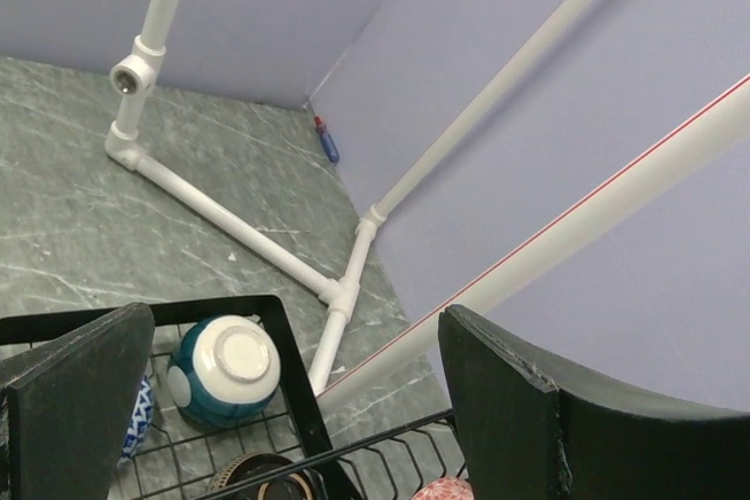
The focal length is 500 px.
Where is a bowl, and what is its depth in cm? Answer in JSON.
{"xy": [225, 364], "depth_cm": 46.8}
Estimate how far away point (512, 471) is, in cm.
9.5
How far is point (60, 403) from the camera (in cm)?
9.6
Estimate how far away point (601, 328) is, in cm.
57.7
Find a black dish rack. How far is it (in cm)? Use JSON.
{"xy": [367, 475], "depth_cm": 58.6}
